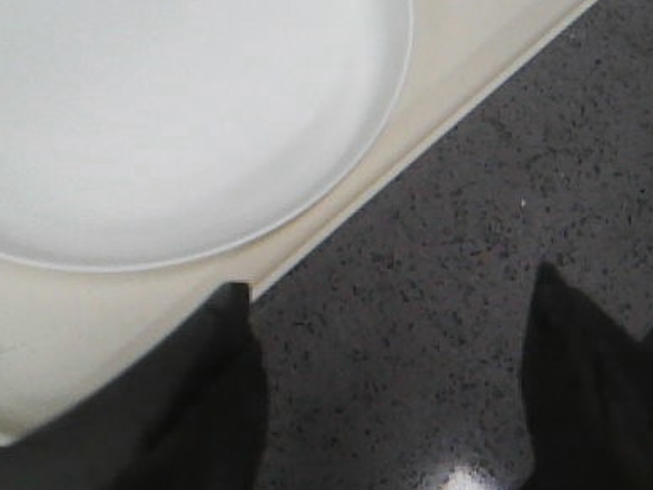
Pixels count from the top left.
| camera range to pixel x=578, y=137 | 28.4 cm |
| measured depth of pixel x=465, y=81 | 28.8 cm |
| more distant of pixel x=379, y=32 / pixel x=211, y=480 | pixel x=379, y=32 |
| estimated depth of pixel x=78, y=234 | 26.4 cm |
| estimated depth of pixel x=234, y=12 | 29.2 cm |
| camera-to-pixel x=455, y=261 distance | 26.9 cm |
